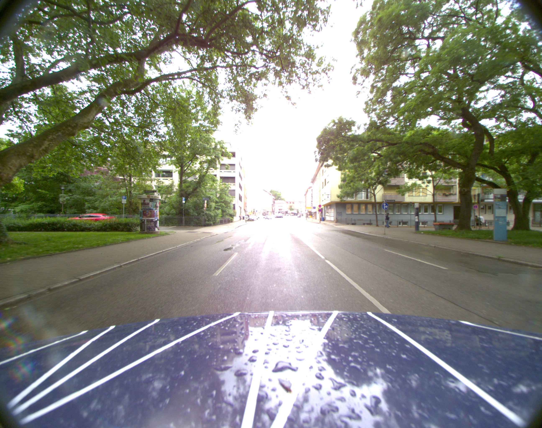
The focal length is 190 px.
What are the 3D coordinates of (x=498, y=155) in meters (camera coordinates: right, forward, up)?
(17.00, 14.30, 4.53)

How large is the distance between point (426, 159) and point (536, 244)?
1205cm

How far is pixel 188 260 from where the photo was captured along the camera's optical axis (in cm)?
720

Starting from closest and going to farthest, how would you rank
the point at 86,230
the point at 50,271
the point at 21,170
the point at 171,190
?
the point at 50,271
the point at 21,170
the point at 86,230
the point at 171,190

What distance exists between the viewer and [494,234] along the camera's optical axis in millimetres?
10136

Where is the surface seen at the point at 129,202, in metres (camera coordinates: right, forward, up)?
(-19.37, 25.87, 1.89)

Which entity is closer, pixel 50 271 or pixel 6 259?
pixel 50 271

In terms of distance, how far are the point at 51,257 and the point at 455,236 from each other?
67.2 ft

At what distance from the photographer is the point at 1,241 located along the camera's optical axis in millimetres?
6804

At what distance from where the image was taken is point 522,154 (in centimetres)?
1434

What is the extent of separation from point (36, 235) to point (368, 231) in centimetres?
2646

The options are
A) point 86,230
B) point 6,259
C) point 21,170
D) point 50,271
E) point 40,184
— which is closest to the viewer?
point 50,271

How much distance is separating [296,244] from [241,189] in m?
46.6

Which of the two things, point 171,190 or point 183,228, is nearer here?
point 183,228

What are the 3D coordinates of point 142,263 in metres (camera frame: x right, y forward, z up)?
(-4.69, 6.90, -1.71)

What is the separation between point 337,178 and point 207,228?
23216 mm

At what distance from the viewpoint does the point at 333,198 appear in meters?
32.9

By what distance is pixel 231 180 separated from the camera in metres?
46.3

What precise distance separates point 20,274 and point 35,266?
2.79 ft

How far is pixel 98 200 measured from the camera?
84.4ft

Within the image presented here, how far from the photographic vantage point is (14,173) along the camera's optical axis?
723 centimetres

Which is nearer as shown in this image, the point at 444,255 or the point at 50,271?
the point at 50,271

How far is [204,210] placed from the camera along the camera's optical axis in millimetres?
25264
